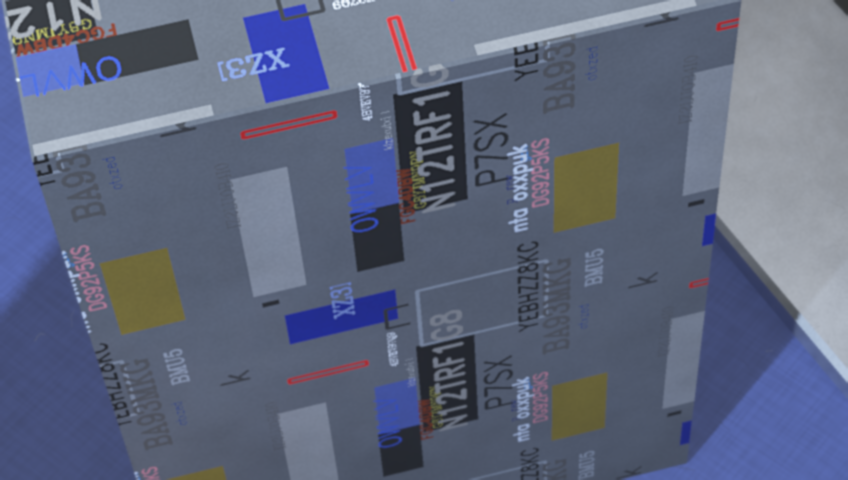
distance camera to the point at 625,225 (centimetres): 55.3
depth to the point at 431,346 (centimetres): 57.8
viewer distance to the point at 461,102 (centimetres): 49.4
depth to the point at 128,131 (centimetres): 47.6
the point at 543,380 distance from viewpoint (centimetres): 60.7
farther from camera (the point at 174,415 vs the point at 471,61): point at 174,415
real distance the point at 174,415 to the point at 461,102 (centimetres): 13.1
